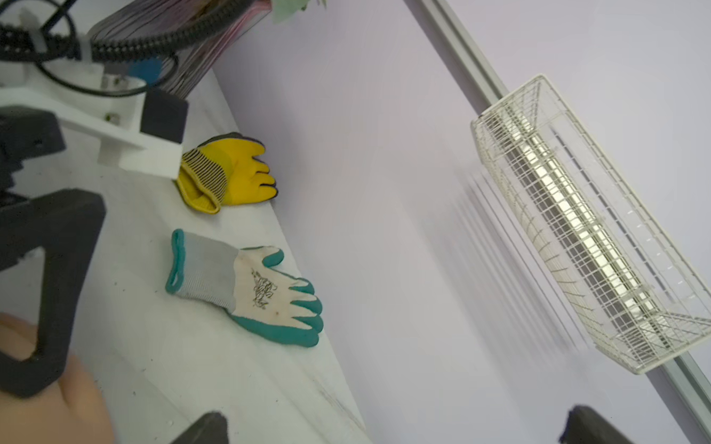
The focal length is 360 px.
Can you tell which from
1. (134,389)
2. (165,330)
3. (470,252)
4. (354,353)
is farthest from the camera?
(354,353)

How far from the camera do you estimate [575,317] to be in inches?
17.33

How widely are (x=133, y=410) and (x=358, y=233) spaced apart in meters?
0.367

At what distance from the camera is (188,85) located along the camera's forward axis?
1.494 feet

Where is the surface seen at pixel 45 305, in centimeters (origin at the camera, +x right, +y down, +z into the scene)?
(-11.9, 3.0, 15.3)

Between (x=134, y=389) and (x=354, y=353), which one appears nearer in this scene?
(x=134, y=389)

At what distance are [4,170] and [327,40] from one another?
0.606 meters

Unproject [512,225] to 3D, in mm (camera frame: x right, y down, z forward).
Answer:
(224, 4, 488)

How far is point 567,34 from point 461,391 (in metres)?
0.498

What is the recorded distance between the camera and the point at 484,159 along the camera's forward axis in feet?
1.467

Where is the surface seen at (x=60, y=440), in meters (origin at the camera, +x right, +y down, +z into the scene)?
(-0.123, 0.086, 0.165)

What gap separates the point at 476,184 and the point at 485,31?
22.5 cm

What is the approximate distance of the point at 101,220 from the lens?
151mm

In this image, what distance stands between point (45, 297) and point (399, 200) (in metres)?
0.455

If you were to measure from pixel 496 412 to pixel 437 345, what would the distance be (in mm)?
112

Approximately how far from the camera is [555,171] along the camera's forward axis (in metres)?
0.444

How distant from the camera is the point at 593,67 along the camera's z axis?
467mm

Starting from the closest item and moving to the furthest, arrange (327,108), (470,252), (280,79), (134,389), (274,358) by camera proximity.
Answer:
(134,389) → (274,358) → (470,252) → (327,108) → (280,79)

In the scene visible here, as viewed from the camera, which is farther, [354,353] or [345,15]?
[345,15]

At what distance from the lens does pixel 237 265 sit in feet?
1.396

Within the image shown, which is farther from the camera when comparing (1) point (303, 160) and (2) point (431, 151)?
(1) point (303, 160)

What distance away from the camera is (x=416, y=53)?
58.5 centimetres

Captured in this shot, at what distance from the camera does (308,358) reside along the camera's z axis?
0.472 meters
